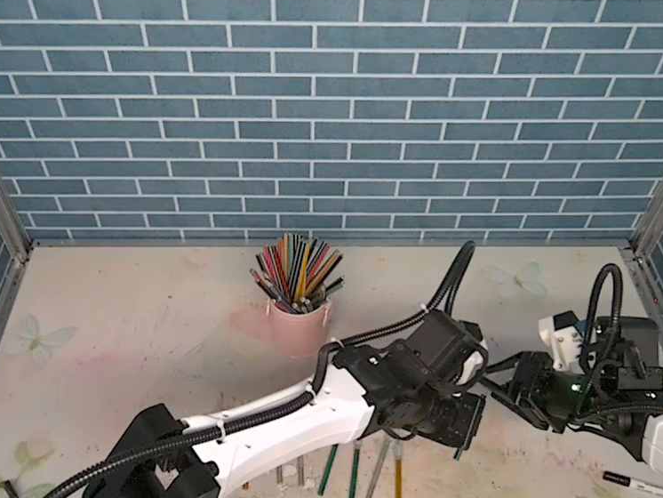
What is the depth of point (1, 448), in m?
0.974
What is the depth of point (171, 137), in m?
1.091
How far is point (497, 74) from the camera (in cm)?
100.7
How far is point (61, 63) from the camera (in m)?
0.988
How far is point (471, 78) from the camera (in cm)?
100.6
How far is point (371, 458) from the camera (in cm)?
96.0
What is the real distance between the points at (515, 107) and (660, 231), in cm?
42.3
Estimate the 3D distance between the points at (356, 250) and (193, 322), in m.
0.338
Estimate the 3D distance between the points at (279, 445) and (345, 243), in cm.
74.4
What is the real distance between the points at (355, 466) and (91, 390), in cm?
43.6
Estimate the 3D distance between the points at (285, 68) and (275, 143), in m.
0.140
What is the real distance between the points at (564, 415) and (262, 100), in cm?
64.6
